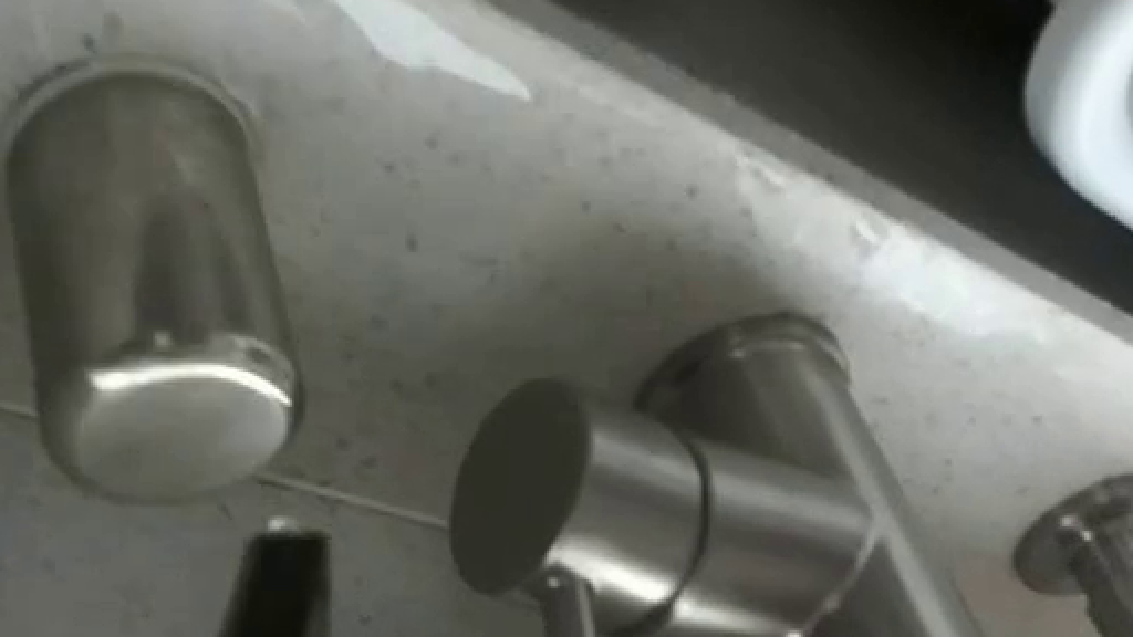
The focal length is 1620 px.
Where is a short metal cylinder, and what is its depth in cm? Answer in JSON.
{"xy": [158, 297], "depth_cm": 25.1}
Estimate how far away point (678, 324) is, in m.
0.371
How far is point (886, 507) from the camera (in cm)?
34.8
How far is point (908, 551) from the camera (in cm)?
34.1
